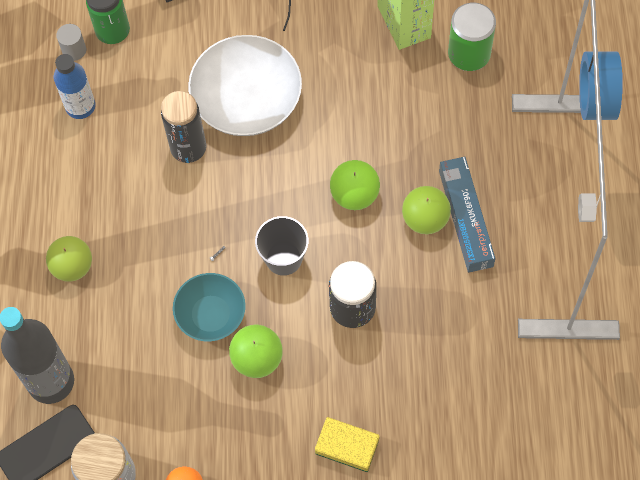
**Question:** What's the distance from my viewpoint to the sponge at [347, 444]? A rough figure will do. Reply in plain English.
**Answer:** It's about 2.3m away.

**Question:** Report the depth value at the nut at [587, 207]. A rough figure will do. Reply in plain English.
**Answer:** I'd estimate 2.1m.

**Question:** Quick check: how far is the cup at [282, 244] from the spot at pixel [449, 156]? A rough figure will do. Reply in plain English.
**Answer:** My estimate is 0.3m.

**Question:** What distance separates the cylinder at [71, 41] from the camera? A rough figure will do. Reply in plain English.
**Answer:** Roughly 2.6m from the viewpoint.

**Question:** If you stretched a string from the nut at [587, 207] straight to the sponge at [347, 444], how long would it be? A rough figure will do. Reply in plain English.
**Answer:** 0.5m or so.

